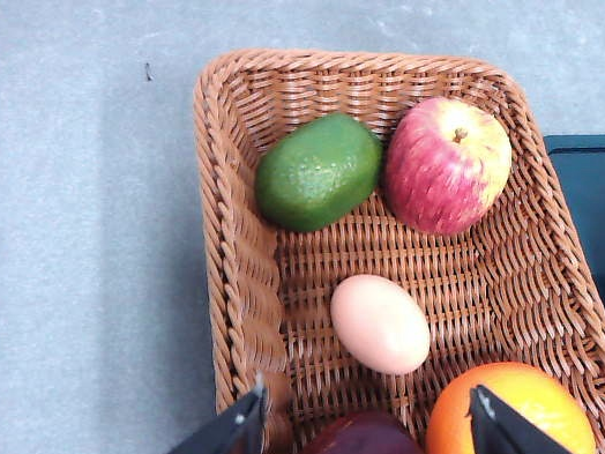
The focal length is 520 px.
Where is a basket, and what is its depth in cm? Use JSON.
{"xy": [238, 266], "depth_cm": 25.0}
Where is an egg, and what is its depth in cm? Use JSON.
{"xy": [381, 325], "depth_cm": 26.3}
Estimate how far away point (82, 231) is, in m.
0.301
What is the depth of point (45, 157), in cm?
31.4
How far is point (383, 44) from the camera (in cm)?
41.1
